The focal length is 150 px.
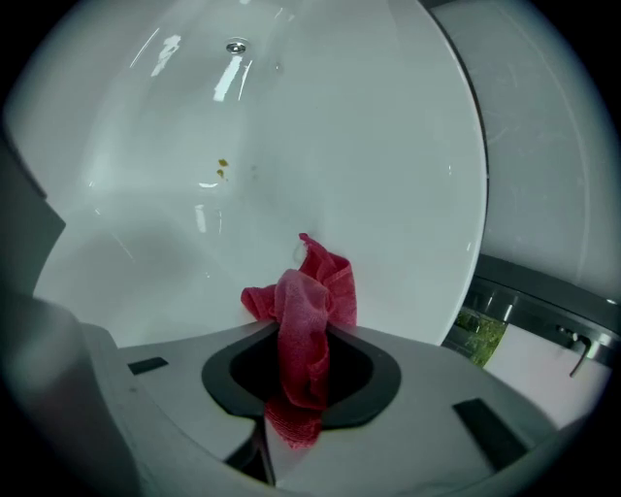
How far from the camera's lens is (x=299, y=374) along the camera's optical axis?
0.073m

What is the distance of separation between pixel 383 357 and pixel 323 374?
4.2cm

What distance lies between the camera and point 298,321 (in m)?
0.085

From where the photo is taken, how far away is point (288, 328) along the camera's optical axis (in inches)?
3.32

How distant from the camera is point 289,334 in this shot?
0.270 ft

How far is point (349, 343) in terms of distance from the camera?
0.069 m

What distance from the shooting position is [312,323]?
0.086 metres

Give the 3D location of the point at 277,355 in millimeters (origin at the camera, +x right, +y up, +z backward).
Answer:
(-20, -70, -80)

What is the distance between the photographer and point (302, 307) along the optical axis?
91 mm

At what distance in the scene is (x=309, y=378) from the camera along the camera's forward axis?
0.072 metres

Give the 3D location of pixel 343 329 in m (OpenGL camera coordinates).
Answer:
(0.022, -0.052, -0.083)

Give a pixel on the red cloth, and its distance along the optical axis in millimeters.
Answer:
(308, 306), 93 millimeters
